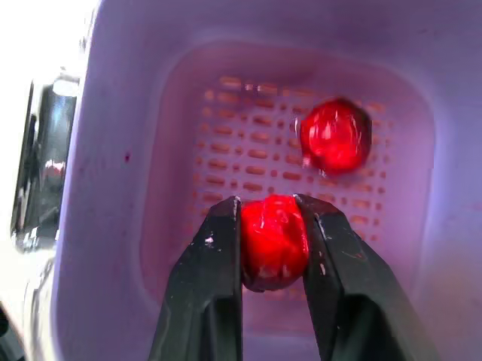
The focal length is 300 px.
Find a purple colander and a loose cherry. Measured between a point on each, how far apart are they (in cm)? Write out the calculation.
Purple colander: at (144, 226), depth: about 13.6 cm
Loose cherry: at (334, 135), depth: about 13.7 cm
Difference across the image: about 9.7 cm
Depth difference = 13.7 - 13.6 = 0.1 cm
Total distance = sqrt(difference across the image^2 + depth difference^2) = sqrt(9.7^2 + 0.1^2) = 9.7 cm
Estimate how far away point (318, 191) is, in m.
0.144
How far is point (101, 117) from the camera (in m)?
0.089
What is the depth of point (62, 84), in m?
0.140
